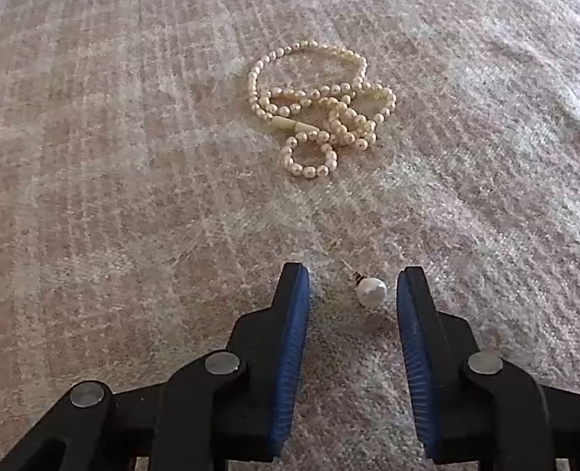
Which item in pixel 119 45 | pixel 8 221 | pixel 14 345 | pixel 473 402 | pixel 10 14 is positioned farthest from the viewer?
pixel 10 14

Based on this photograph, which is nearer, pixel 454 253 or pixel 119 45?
pixel 454 253

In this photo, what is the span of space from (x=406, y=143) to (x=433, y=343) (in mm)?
97

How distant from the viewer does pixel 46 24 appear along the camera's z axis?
210 millimetres

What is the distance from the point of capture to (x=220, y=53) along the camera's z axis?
192mm

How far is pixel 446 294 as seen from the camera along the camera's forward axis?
13.2 cm

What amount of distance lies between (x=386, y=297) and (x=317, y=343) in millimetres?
26

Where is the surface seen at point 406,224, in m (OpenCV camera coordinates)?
(0.038, -0.003, 0.145)

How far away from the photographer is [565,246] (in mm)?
139

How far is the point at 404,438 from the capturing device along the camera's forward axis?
0.364ft

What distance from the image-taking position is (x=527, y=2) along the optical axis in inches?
8.81

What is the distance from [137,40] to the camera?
19.8 cm

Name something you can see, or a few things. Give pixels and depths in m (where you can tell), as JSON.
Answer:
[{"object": "pearl necklace", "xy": [320, 114]}, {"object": "single white pearl earring", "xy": [369, 290], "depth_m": 0.131}, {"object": "pink checked blanket", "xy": [527, 114], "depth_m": 0.171}]

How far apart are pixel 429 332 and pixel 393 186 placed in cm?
7.5

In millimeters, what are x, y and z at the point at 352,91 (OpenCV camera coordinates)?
(25, -58, 174)

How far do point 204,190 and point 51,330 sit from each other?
7.1 centimetres

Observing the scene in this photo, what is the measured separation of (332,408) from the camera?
0.116 meters

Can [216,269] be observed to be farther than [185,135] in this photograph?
No
